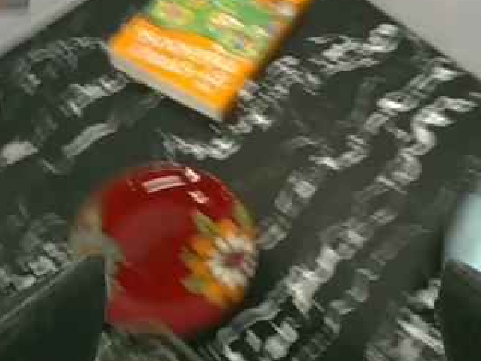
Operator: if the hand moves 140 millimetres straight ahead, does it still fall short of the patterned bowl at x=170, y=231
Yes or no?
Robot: Yes.
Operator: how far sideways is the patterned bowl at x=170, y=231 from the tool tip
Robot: Left: 88 millimetres.
